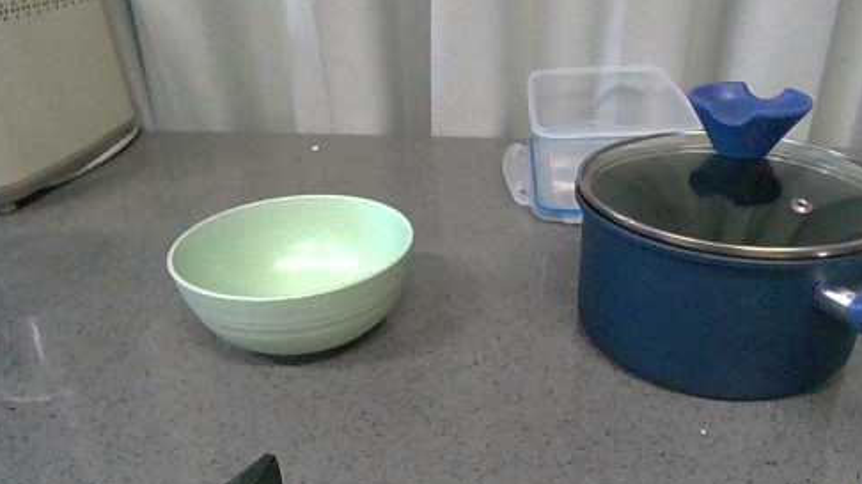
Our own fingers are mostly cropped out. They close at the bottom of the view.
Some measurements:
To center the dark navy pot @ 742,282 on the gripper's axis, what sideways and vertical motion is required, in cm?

right 9.9; down 7.5

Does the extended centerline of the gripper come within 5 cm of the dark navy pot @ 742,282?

No

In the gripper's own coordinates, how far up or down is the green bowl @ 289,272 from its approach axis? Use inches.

down 5.1

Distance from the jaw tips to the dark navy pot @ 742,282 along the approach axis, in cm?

20.5

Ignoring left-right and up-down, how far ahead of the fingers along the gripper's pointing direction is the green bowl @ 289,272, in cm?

32.4

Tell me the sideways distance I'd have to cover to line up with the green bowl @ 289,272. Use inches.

left 5.6

